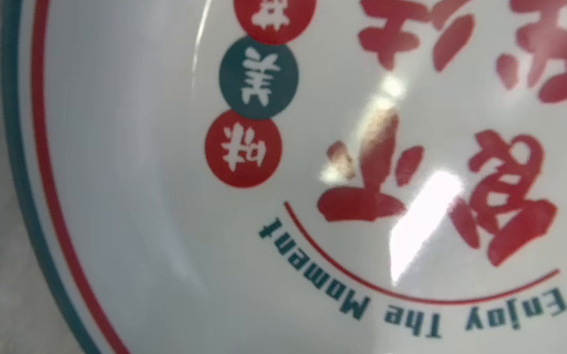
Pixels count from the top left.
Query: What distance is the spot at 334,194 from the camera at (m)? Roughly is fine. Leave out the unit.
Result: 0.11
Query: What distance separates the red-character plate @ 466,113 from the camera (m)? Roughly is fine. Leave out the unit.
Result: 0.11
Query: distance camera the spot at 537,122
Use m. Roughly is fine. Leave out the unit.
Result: 0.11
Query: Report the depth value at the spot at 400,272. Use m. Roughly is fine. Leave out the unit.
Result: 0.12
